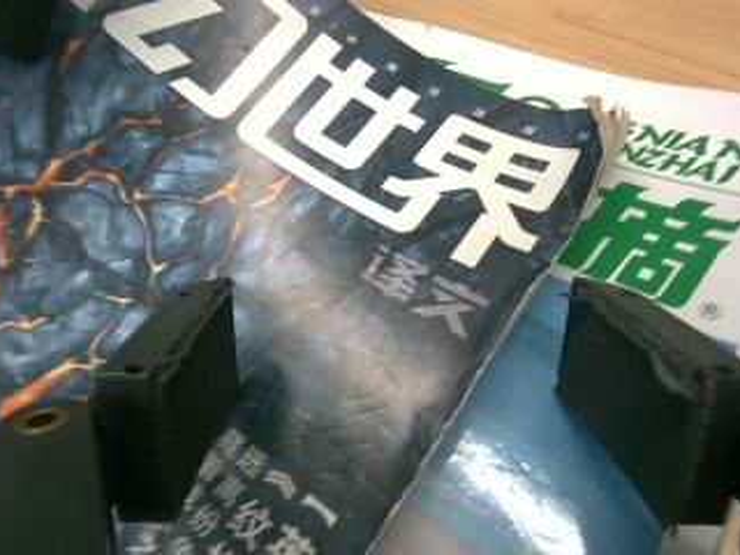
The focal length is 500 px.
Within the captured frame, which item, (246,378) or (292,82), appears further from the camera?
(292,82)

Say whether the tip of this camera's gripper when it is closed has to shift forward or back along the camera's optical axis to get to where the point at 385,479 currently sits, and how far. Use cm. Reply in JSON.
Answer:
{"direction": "back", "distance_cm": 1.9}

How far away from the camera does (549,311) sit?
113 millimetres

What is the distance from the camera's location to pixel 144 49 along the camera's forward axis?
14.3 cm

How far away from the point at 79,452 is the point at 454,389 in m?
0.068

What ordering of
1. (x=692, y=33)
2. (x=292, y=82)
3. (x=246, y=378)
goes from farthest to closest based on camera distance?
(x=692, y=33) → (x=292, y=82) → (x=246, y=378)

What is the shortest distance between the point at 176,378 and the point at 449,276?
0.067m

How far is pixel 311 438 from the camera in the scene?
99 millimetres

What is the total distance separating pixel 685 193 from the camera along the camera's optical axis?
0.123m

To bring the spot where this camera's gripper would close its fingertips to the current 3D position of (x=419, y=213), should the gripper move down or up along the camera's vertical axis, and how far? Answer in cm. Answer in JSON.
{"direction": "up", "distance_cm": 2.2}

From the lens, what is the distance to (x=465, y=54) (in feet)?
0.543

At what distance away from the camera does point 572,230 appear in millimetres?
115

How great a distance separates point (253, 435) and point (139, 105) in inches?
4.02

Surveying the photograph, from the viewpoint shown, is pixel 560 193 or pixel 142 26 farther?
pixel 142 26

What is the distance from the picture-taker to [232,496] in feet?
0.307

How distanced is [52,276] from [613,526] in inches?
5.29

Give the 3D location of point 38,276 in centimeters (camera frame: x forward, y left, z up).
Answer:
(12.3, 8.3, 0.0)

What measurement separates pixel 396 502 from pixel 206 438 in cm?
3.8

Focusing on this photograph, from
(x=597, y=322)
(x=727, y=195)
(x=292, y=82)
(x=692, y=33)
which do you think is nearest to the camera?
(x=597, y=322)

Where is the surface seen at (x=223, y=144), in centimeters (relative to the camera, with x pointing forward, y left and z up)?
(13.7, 4.0, 3.6)

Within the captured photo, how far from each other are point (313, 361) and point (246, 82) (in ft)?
0.280

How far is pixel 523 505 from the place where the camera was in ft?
0.305

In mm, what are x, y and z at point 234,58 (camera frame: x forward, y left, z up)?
(145, 40, 64)

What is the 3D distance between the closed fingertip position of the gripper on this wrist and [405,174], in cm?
3.7

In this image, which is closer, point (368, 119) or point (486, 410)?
point (486, 410)

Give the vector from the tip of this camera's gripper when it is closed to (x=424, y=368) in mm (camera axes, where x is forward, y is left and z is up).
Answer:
(-9, -6, -12)

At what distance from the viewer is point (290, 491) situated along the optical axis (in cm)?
9.3
